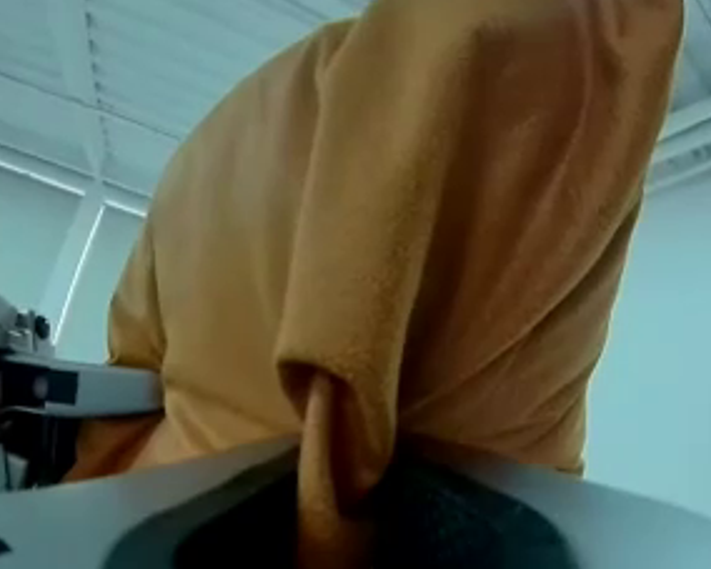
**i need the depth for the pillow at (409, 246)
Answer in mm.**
92 mm

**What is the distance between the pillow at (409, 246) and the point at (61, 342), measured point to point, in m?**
4.522 m

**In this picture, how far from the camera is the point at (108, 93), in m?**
2.398 m

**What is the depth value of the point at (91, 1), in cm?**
156.8 cm

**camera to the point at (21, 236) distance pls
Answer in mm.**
3230 mm

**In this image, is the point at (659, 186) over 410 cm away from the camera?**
No

